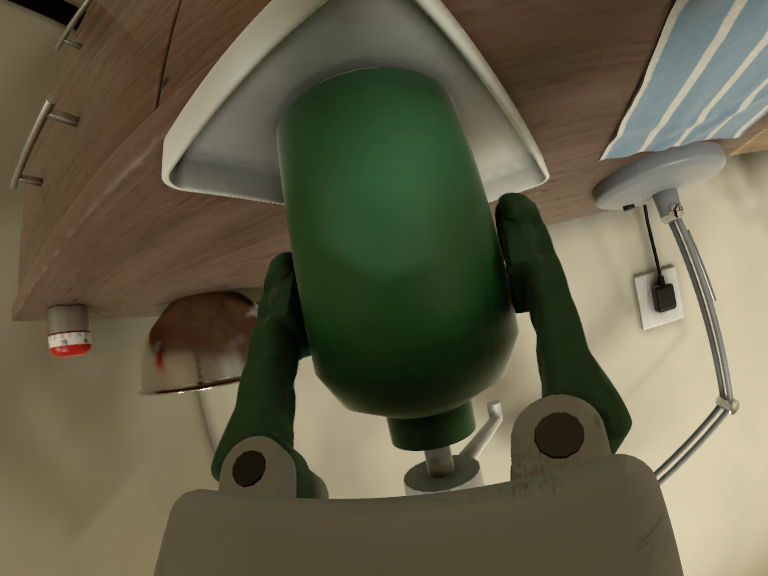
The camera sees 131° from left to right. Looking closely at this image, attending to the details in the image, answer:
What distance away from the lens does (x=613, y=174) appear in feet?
0.820

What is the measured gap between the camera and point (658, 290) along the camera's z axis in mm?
380

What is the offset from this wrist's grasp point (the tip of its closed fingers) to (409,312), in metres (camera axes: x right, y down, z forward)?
(0.000, 0.020, -0.051)

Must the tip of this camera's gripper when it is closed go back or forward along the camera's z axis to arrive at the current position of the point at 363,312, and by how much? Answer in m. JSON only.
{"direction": "back", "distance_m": 0.049}

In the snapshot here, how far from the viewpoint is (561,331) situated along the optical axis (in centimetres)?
6.9

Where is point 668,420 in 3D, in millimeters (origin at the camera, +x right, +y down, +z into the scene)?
(474, 221, 385)

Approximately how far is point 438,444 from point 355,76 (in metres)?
0.121

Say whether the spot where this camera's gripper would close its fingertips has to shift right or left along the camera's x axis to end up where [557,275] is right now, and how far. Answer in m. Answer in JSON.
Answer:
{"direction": "right", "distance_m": 0.041}

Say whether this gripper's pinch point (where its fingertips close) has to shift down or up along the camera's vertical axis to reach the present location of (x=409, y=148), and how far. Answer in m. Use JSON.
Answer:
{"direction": "up", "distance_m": 0.025}

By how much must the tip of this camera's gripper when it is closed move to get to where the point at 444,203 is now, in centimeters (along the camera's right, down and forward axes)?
(1.0, -0.9, -4.6)

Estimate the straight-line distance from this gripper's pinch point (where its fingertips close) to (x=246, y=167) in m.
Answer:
0.080

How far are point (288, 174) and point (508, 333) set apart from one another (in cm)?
8.6

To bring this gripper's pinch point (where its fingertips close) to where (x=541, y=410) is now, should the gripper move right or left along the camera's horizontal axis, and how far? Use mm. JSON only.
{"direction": "right", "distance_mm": 23}

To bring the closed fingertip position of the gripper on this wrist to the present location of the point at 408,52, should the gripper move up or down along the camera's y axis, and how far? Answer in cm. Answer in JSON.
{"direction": "up", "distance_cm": 6.4}

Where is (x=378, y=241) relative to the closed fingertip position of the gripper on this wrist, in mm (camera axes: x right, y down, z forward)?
(-8, 2, -49)

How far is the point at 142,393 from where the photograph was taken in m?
0.343

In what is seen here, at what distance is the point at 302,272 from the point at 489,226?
6.0 centimetres

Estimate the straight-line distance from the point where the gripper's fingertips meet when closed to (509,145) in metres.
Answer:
0.104

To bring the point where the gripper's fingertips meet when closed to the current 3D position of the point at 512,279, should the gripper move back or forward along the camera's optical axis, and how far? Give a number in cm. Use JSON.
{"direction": "back", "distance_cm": 3.9}

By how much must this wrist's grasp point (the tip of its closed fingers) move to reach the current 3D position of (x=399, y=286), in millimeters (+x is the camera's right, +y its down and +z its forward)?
(-3, 14, -51)
